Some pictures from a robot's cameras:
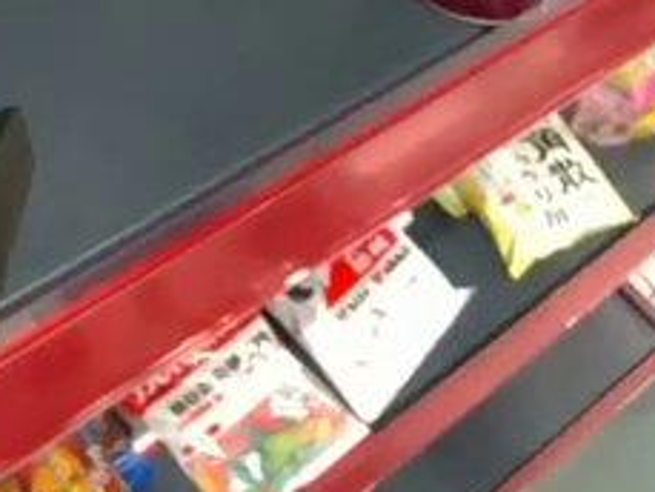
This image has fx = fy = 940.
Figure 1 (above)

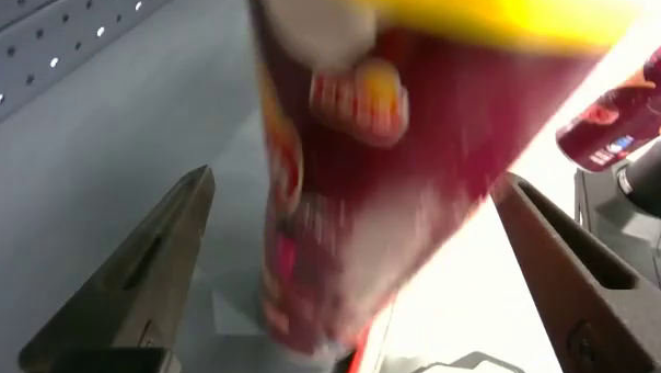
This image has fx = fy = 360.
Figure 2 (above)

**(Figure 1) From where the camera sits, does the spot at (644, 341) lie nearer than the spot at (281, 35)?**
no

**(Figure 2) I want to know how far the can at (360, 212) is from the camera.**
0.090m

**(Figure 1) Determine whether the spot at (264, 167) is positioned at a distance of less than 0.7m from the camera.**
yes

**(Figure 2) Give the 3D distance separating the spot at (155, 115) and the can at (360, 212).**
0.265m

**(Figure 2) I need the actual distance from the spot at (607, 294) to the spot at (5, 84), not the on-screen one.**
0.369m

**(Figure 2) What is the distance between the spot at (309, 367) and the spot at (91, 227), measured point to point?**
0.168m

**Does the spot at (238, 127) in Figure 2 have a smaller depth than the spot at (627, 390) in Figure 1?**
yes

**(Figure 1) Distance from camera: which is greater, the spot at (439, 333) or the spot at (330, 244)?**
the spot at (439, 333)

